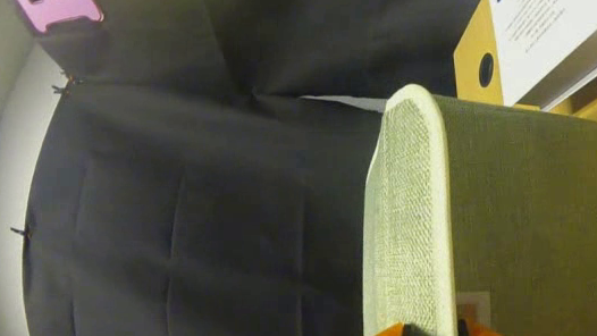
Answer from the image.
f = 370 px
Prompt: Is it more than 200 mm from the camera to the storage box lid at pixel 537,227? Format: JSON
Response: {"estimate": false}

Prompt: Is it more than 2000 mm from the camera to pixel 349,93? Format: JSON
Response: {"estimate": false}

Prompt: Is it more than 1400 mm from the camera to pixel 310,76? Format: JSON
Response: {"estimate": false}

